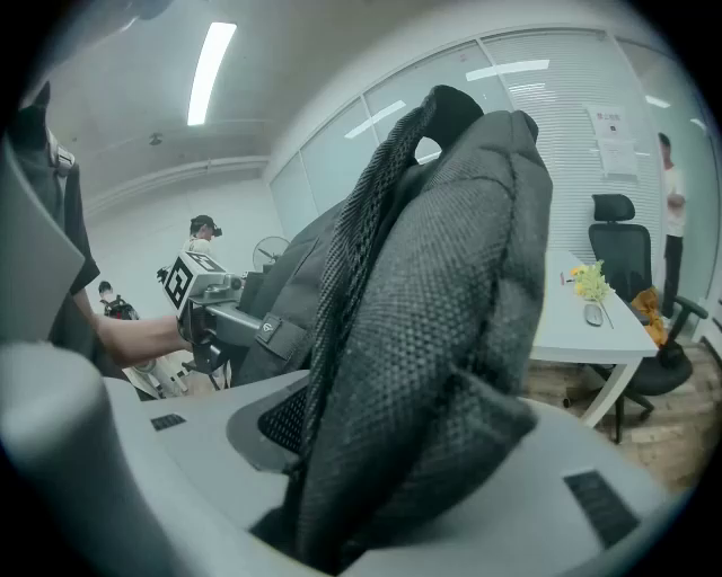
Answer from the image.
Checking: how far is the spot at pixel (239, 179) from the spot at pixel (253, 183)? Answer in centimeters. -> 25.3 centimeters
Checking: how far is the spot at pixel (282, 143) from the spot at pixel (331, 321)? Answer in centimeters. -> 304.8 centimeters
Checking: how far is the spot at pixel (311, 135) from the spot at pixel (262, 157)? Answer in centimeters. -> 124.7 centimeters
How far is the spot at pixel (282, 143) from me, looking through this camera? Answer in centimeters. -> 192.7 centimeters
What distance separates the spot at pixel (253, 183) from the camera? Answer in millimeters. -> 2461 millimeters
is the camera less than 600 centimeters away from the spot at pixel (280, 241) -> yes
